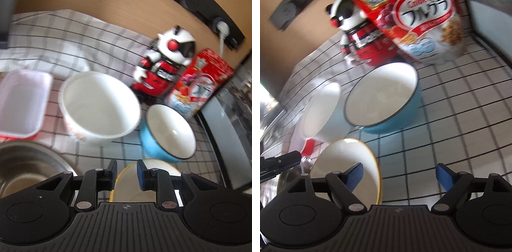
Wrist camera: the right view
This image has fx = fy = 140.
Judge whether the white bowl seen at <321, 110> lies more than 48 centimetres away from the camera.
No.
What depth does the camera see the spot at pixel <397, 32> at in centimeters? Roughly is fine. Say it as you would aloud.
Twenty-five centimetres.
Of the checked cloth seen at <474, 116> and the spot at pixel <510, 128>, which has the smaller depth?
The spot at pixel <510, 128>.
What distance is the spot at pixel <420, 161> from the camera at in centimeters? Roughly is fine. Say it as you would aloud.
Twenty centimetres.
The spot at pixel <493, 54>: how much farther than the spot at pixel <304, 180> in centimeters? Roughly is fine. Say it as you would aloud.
Fifteen centimetres.
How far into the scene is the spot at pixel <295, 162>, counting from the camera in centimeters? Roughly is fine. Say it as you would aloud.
Eighteen centimetres.
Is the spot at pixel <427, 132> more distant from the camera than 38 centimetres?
No.
